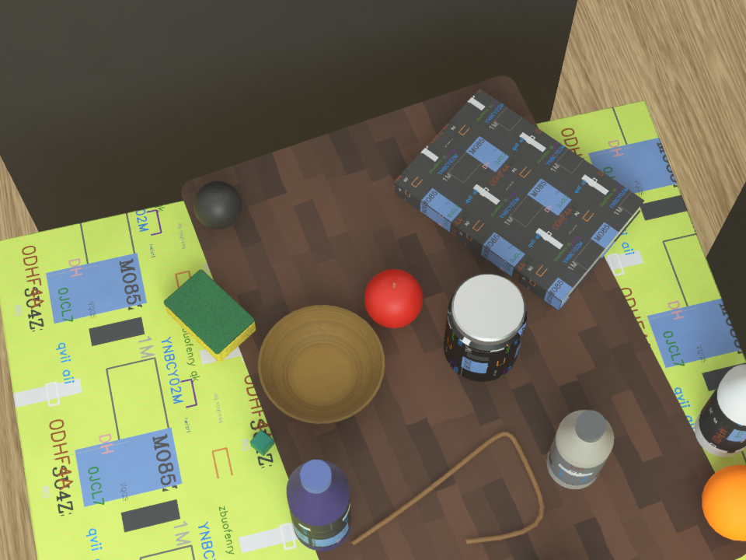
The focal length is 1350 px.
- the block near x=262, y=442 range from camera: 4.8 feet
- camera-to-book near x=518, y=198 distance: 5.2 feet
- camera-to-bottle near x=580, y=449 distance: 4.5 feet
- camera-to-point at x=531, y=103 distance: 7.0 feet
